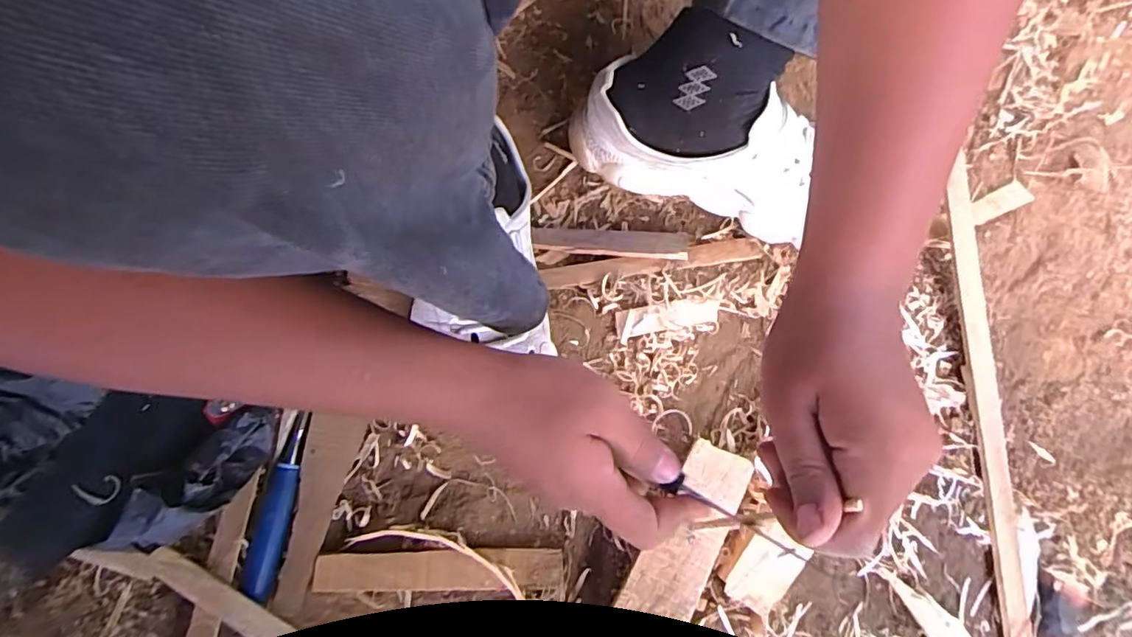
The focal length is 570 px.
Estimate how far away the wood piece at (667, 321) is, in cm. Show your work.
Edge pixels: (615, 329), (719, 307)
Real size ≈ 9.1 cm
Apparent size = √((719 − 615)² + (329 − 307)²) = 106 px
Distance from the camera = focal length × real size / apparent size = 570 × 9.1 / 106 = 48.9 cm
